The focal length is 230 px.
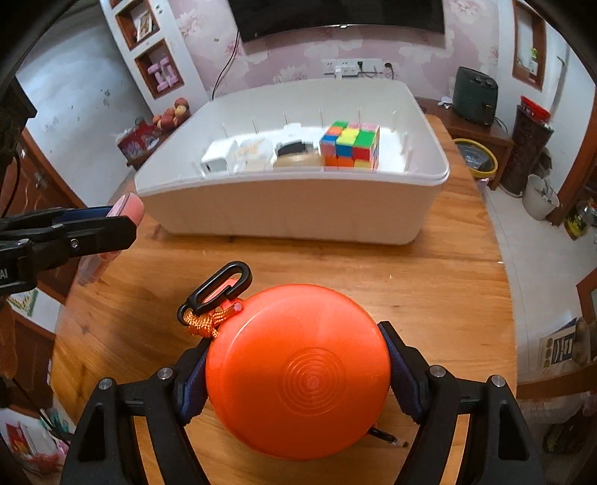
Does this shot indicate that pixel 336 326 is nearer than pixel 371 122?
Yes

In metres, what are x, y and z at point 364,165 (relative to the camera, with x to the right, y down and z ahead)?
(0.062, -0.098, 0.208)

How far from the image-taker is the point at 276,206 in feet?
0.559

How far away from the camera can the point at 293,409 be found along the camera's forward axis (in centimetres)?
7.5

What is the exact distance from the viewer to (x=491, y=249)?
171mm

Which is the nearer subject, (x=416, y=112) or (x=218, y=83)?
(x=416, y=112)

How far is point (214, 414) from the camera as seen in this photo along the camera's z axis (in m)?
0.147

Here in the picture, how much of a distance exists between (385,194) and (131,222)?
0.488 feet

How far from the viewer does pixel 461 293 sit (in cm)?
15.9

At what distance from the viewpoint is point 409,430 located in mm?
117

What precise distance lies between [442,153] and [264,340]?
0.523ft

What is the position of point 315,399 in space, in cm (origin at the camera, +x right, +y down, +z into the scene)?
(0.5, 5.2, 7.8)

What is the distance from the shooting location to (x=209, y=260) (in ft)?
0.735

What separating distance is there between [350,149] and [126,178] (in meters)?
2.588

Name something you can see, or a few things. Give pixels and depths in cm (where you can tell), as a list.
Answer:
- black clip (220, 285): 9.4 cm
- round orange case (299, 377): 8.0 cm
- dark appliance (474, 95)
- white bin (291, 209): 17.1 cm

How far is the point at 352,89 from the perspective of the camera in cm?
25.0

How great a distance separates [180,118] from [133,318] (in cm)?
130.3

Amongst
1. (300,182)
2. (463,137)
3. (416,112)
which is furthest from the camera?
(463,137)
